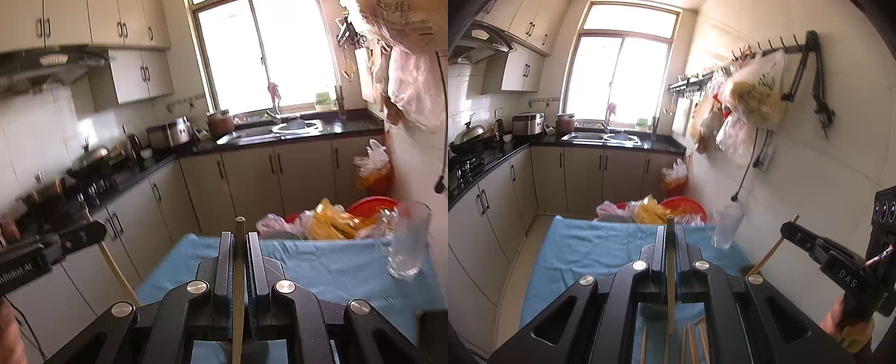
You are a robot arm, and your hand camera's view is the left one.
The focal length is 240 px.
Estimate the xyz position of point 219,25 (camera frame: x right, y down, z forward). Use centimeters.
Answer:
(-5.8, -142.1, 187.4)

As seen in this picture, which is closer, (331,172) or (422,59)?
(422,59)

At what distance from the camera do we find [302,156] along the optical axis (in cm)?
142.6

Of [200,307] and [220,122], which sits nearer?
[200,307]

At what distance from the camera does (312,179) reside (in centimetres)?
145.8

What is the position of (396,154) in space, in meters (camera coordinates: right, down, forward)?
(0.840, -0.131, 0.958)

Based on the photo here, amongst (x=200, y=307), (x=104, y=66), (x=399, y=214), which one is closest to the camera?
(x=200, y=307)

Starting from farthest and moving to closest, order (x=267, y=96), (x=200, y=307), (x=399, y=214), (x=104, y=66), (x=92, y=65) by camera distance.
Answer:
1. (x=267, y=96)
2. (x=104, y=66)
3. (x=92, y=65)
4. (x=399, y=214)
5. (x=200, y=307)

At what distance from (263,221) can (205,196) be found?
871 mm

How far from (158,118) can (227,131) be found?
838mm

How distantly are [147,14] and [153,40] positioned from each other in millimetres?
260

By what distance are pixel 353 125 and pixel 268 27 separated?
111.3cm

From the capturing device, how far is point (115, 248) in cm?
119.2

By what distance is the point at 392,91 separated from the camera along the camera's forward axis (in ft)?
1.667

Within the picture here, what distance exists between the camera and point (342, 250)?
52.7cm

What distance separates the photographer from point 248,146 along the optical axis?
154.0 cm

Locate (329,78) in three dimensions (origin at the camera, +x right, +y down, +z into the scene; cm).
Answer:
(85.7, -84.3, 170.6)

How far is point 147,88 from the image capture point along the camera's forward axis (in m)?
1.831

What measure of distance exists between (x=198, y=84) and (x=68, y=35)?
126.1cm

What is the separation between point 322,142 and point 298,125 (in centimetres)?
27.7

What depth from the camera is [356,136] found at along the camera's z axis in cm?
124.1

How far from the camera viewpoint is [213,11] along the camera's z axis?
183.1cm

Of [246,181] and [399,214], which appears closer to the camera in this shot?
[399,214]
